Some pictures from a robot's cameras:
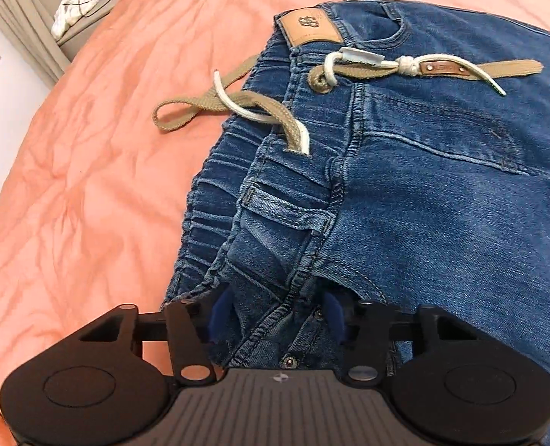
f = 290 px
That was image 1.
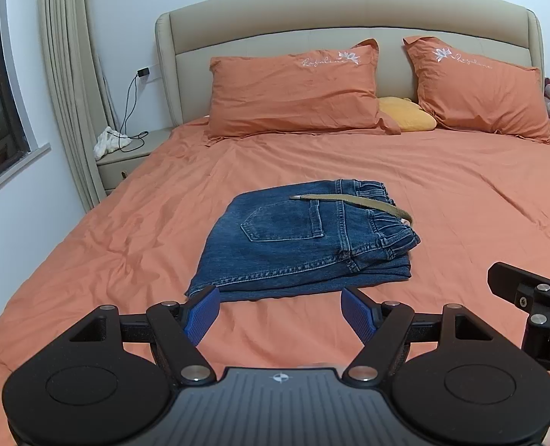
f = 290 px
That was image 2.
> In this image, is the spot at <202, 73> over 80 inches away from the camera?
no
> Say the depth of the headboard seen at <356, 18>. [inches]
36.6
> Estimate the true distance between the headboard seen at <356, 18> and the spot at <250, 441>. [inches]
52.1
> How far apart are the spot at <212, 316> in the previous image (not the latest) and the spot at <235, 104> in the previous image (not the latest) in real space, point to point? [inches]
5.9
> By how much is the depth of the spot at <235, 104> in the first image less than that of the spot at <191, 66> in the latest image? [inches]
38.4
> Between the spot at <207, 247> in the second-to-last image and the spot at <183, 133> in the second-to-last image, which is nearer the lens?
spot at <207, 247> in the second-to-last image
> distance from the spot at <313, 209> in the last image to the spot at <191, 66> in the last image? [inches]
44.1
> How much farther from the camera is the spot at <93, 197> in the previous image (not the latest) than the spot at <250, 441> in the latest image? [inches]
6.2
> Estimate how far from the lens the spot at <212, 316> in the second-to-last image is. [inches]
3.9
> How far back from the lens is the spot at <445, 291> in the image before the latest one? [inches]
4.6
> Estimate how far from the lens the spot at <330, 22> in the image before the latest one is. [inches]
8.1
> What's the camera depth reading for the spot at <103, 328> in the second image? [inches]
3.0
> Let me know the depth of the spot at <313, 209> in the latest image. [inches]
17.9
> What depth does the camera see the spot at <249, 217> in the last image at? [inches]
19.5
